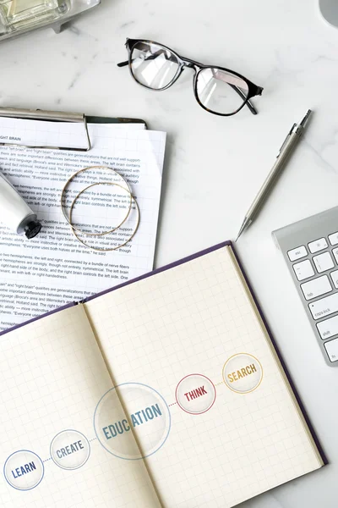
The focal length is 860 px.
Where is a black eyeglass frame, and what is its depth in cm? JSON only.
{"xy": [197, 70], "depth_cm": 84.1}
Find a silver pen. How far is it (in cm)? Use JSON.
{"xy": [275, 172], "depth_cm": 83.6}
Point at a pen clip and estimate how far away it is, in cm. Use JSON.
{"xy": [286, 140], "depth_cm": 83.9}
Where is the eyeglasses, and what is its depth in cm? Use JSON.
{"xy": [205, 78], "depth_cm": 84.3}
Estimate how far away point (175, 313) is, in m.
0.832
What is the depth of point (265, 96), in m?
0.845
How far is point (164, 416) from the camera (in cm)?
82.6
